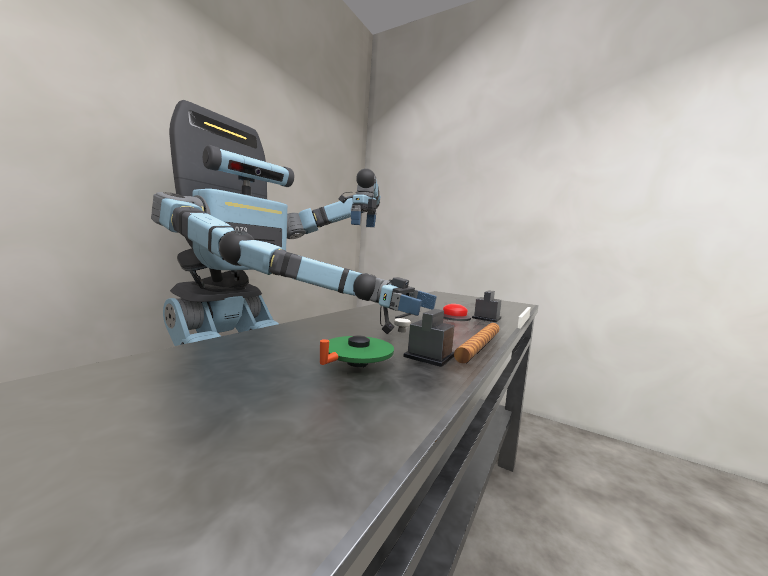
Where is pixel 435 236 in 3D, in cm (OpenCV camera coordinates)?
(42.8, -42.8, 260.6)

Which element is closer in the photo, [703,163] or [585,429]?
[703,163]

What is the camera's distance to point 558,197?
2.14 m

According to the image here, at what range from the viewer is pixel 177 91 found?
1.53m

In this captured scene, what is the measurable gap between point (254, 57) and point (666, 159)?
8.193 feet

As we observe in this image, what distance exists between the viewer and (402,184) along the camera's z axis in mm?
2727

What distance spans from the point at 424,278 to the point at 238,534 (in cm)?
249.1

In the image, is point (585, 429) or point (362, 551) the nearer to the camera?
point (362, 551)

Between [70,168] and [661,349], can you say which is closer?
[70,168]

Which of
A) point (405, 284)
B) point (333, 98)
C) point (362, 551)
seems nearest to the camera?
point (362, 551)

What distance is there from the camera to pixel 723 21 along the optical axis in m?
1.69

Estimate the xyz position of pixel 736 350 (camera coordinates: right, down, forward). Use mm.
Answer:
(1967, 349, 1751)

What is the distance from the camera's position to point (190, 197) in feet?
3.77

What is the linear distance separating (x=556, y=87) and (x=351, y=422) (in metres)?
2.56

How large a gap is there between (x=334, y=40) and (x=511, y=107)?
56.02 inches

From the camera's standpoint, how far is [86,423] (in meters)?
0.38

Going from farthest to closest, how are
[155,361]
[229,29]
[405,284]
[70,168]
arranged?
1. [229,29]
2. [70,168]
3. [405,284]
4. [155,361]

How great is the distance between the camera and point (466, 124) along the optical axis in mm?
2414

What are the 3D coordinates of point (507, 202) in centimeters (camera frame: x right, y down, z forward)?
(90.7, -62.8, 230.4)

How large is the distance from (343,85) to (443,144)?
937mm

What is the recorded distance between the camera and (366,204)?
1.22 m

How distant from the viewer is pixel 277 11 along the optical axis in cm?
194.2

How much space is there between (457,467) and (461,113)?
99.94 inches
